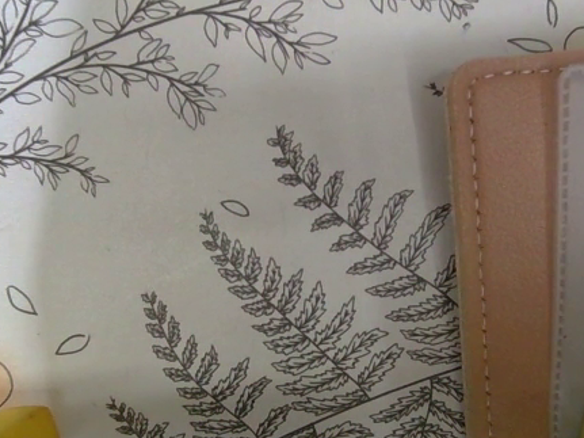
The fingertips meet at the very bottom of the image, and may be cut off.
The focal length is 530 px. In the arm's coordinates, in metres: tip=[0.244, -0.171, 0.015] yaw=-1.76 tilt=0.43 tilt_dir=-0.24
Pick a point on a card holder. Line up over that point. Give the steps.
Card holder: pixel (504, 118)
Going straight down, the gripper lands at: (319, 421)
Gap right in the image ≈ 0.029 m
Gap up in the image ≈ 0.052 m
Image right, in the arm's axes = (cos(yaw), sin(yaw)) = (cos(-1.76), sin(-1.76)) = (-0.188, -0.982)
Image up, in the arm's axes = (-sin(yaw), cos(yaw)) = (0.982, -0.188)
Move = gap right × image right + gap up × image up = 0.029 × (-0.188, -0.982) + 0.052 × (0.982, -0.188) = (0.046, -0.038) m
New position = tip + move = (0.244, -0.171) + (0.046, -0.038) = (0.290, -0.209) m
Length of the move = √(0.046² + (-0.038)²) = 0.060 m
Lined up before the move (within 0.02 m)? 0.060 ≥ 0.02, so no
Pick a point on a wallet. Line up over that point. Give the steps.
Wallet: pixel (541, 273)
Going straight down, the gripper lands at: (319, 421)
Gap right in the image ≈ 0.037 m
Gap up in the image ≈ 0.028 m
Image right, in the arm's axes = (cos(yaw), sin(yaw)) = (cos(-1.76), sin(-1.76)) = (-0.188, -0.982)
Image up, in the arm's axes = (-sin(yaw), cos(yaw)) = (0.982, -0.188)
Move = gap right × image right + gap up × image up = 0.037 × (-0.188, -0.982) + 0.028 × (0.982, -0.188) = (0.021, -0.042) m
New position = tip + move = (0.244, -0.171) + (0.021, -0.042) = (0.265, -0.213) m
Length of the move = √(0.021² + (-0.042)²) = 0.047 m
Lined up before the move (within 0.02 m)? 0.047 ≥ 0.02, so no
